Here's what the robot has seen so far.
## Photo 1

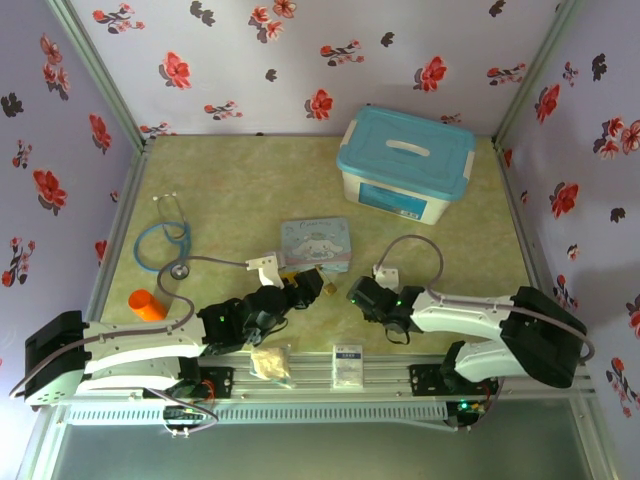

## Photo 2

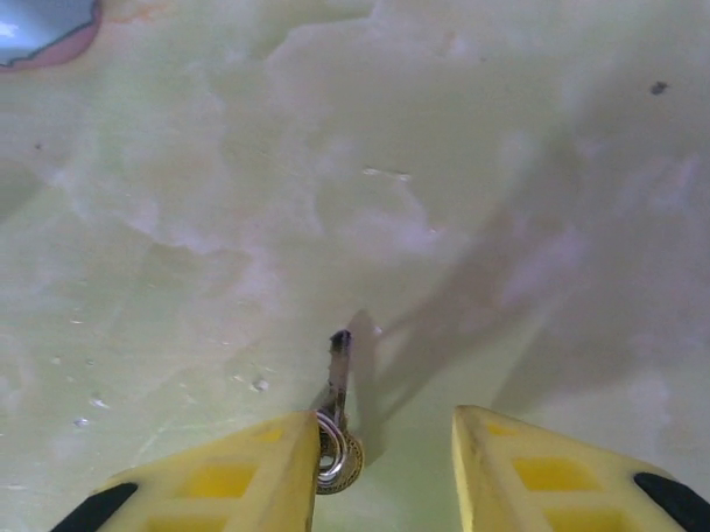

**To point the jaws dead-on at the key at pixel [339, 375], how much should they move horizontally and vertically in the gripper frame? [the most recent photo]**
Go 0.010 metres left and 0.005 metres up.

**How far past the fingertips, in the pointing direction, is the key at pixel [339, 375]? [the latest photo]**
Roughly 0.011 metres.

